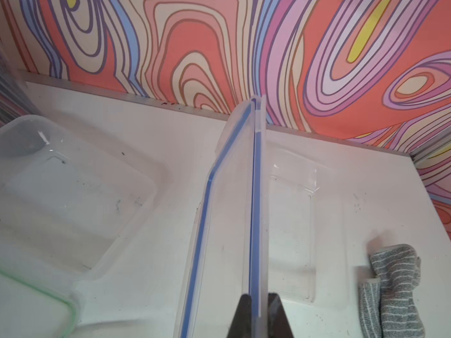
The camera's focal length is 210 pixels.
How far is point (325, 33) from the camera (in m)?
0.395
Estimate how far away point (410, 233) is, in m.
0.541
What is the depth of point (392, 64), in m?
0.460
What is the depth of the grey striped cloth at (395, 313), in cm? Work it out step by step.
Physical size ≈ 10.0 cm
Edges: (360, 316), (417, 312)
Size in the image = √((417 − 360)² + (316 − 312)²) = 57 px
Depth = focal length × physical size ÷ size in the image = 210 × 10.0 ÷ 57 = 36.8 cm
